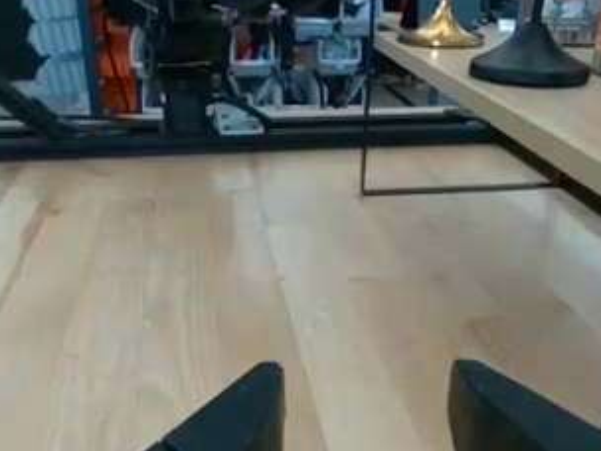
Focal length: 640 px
> Estimate the distance between the camera and the spot at pixel (105, 390). Roughly is fine. Say it as you would aloud.
Three hundred thirty-nine millimetres.
> What is the distance between the camera and the spot at pixel (429, 287)? Roughly is fine. Say it as you would aloud.
Four hundred forty-eight millimetres.
> What's the as-the-crow-flies distance from the spot at pixel (161, 190) to the spot at pixel (315, 52)? Roughly is fine. Say it as you would aloud.
One thousand eight hundred four millimetres.
> Which object has the greater depth, the spot at pixel (6, 167) or the spot at pixel (315, 52)?
The spot at pixel (315, 52).
> The spot at pixel (190, 8) or the spot at pixel (74, 212): which one is farther away from the camera?
The spot at pixel (190, 8).
> The spot at pixel (161, 190) is how far from the camera? Roughly is fine. Say it as you would aloud.
Six hundred twenty-one millimetres.
